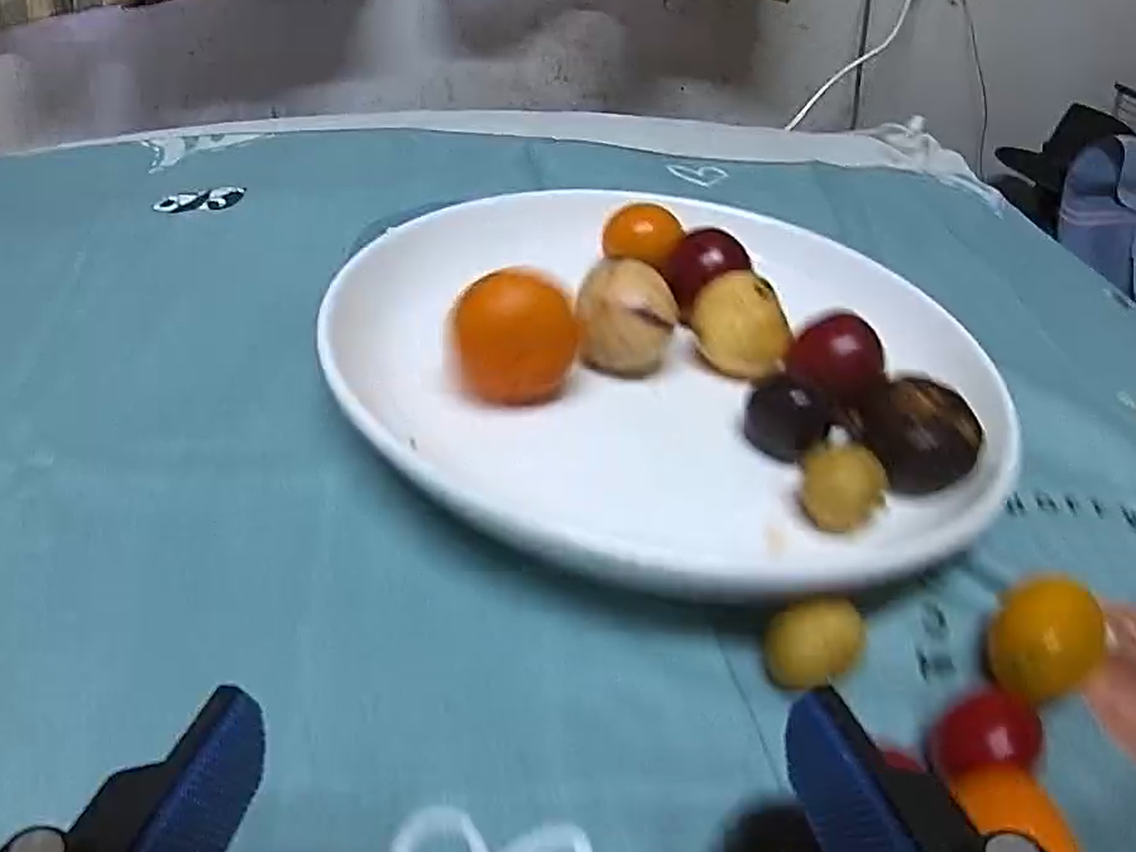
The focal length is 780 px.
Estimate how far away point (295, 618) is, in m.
0.196
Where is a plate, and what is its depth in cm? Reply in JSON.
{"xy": [637, 483], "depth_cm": 24.2}
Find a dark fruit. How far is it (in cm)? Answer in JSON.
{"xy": [785, 415], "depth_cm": 24.1}
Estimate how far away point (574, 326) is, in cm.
25.8
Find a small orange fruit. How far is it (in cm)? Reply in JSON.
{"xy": [511, 322], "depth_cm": 25.0}
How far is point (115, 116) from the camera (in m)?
0.874
